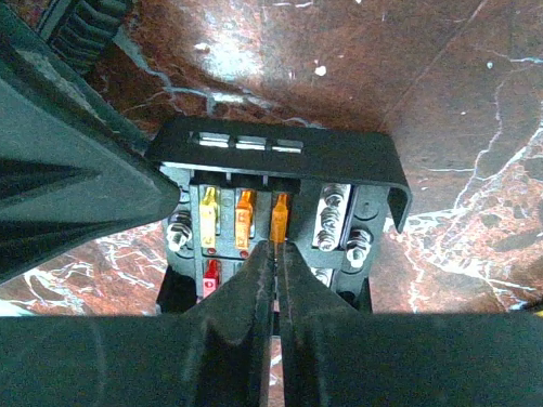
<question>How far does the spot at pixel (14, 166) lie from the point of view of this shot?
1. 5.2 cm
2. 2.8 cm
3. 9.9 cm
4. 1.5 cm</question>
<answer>3</answer>
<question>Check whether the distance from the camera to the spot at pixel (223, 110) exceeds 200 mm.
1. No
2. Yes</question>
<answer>1</answer>
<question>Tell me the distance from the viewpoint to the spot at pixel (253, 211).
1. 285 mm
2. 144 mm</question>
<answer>2</answer>
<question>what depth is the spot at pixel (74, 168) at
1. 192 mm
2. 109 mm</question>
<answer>2</answer>
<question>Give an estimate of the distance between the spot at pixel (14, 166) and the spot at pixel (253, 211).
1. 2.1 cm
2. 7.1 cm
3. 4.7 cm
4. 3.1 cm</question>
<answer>2</answer>
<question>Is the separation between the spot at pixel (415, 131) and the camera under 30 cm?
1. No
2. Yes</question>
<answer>2</answer>
